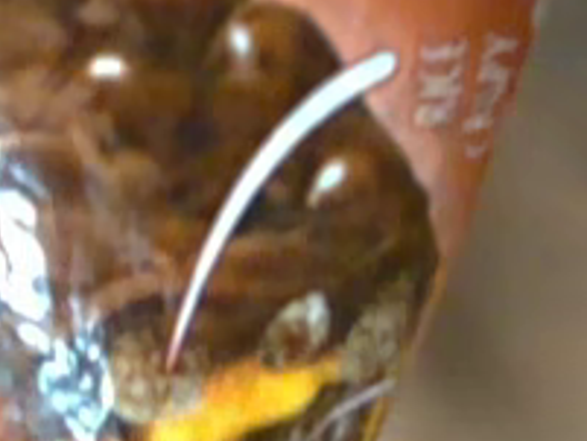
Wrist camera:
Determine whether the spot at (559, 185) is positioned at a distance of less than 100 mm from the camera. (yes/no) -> no
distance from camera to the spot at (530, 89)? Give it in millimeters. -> 255 mm from the camera.
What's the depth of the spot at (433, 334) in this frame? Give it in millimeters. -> The spot at (433, 334) sits about 249 mm away.
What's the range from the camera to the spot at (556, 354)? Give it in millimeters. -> That's 244 mm.
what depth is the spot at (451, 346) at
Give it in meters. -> It's roughly 0.247 m from the lens.
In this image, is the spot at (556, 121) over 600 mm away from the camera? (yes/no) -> no
